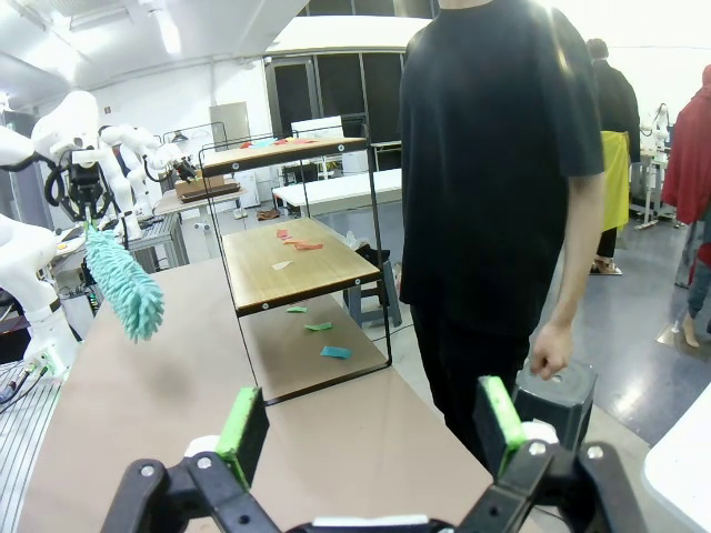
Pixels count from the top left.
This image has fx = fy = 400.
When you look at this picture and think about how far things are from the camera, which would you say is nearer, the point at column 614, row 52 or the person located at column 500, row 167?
person located at column 500, row 167
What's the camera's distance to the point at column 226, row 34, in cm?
429
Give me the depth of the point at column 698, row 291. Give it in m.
1.43
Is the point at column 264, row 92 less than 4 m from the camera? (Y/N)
N
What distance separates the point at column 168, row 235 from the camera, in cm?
232
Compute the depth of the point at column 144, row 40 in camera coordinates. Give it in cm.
366
